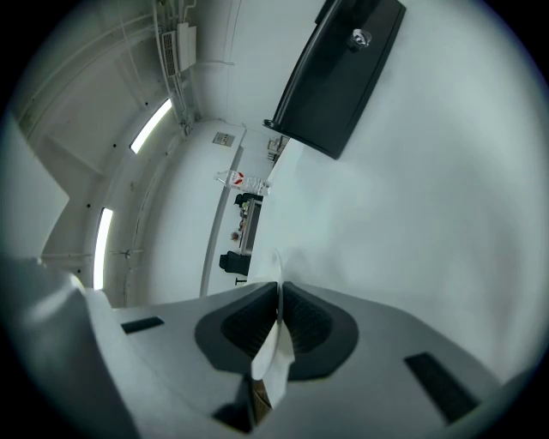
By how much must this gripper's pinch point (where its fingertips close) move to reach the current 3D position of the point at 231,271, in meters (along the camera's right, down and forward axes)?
(-1.051, 1.111, 2.566)

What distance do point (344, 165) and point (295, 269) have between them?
133 millimetres

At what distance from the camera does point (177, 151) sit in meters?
2.65

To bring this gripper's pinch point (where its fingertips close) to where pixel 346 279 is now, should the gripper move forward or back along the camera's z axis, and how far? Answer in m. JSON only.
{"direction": "back", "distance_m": 0.025}

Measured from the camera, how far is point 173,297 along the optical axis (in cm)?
214.0

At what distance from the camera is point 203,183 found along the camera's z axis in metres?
2.76

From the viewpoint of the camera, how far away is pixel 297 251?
0.548ft

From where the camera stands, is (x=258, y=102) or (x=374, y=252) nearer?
(x=374, y=252)

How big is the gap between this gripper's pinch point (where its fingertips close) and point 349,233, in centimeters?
7.5

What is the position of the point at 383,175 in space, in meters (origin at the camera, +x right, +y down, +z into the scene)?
(0.070, -0.030, 0.071)

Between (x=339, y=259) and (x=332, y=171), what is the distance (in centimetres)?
9.3

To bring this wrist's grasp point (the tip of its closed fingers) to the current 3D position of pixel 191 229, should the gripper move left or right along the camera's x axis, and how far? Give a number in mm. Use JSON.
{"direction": "left", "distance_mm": 1900}

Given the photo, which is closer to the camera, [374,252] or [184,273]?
[374,252]

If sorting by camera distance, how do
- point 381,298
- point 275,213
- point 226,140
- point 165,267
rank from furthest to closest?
point 226,140 > point 165,267 > point 275,213 > point 381,298

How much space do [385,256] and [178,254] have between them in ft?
10.74

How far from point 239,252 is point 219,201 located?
1.28 metres

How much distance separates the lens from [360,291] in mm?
67

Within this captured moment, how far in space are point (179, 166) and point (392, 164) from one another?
380.0cm

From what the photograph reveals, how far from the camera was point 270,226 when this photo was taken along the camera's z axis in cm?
34.4

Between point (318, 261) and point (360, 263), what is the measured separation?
0.160ft

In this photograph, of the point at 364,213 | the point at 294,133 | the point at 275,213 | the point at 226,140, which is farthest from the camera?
the point at 226,140

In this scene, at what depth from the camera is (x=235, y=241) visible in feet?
9.50

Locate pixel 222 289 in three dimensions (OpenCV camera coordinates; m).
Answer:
(-1.282, 1.606, 2.612)

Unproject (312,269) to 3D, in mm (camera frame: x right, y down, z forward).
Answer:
(34, 52, 125)

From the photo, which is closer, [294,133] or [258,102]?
[294,133]

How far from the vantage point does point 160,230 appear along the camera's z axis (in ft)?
7.49

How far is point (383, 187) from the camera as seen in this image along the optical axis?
70 millimetres
